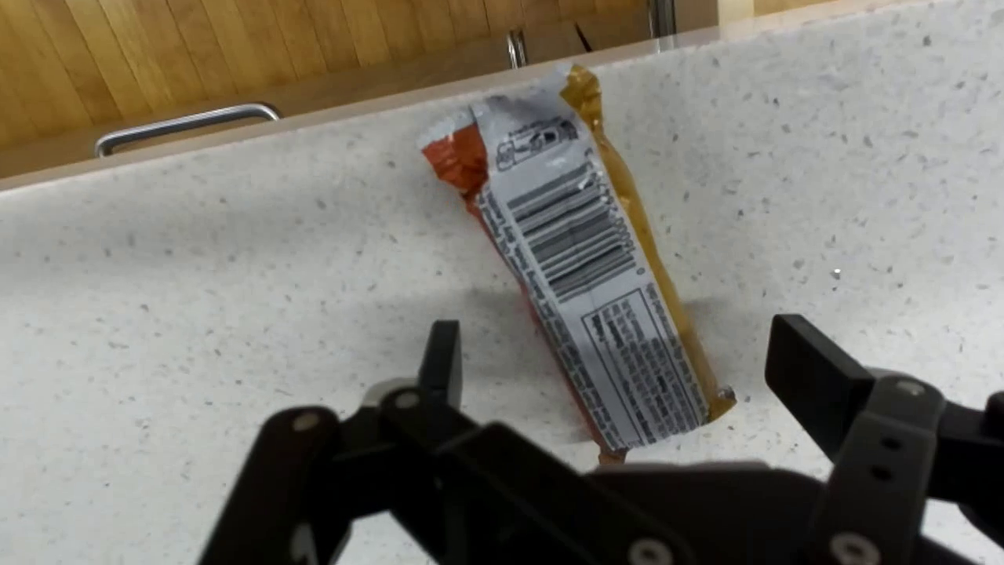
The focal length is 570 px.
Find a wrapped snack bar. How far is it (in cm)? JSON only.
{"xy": [583, 267], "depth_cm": 15.1}
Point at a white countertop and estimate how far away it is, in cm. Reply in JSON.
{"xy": [196, 330], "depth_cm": 20.1}
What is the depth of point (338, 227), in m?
0.179
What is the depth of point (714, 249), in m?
0.173
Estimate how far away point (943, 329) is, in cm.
18.0
